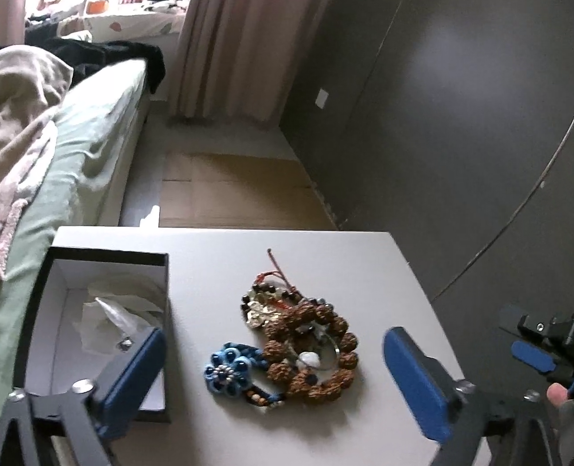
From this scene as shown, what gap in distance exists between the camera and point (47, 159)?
285mm

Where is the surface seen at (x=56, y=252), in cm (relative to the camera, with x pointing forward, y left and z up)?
(15.2, 17.3, -1.2)

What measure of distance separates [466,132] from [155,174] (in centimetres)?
109.4

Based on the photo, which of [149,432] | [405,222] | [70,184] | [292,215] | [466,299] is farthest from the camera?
[292,215]

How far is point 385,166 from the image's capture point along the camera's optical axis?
2.770 feet

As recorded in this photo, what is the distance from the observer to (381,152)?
0.86 meters

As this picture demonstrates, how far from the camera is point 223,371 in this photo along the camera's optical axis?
17.6 centimetres

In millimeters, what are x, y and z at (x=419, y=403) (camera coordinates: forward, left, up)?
(69, -44, -54)

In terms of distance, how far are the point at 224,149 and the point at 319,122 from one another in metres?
0.48

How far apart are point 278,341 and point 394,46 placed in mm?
1004

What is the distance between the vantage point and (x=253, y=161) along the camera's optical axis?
1.27 m

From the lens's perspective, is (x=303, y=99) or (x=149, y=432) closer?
(x=149, y=432)

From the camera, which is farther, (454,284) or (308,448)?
(454,284)

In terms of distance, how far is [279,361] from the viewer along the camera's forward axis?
0.19 metres

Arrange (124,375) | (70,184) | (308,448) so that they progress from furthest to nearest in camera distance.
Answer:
(70,184) > (308,448) > (124,375)

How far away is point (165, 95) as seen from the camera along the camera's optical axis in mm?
1296

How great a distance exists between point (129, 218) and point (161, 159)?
38.6 cm

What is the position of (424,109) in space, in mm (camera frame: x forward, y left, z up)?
(677, -408, 369)

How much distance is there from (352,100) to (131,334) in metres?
1.10

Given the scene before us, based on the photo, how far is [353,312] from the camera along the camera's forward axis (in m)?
0.27

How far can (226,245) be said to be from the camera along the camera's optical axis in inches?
11.14

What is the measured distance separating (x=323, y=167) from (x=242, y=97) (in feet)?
2.20
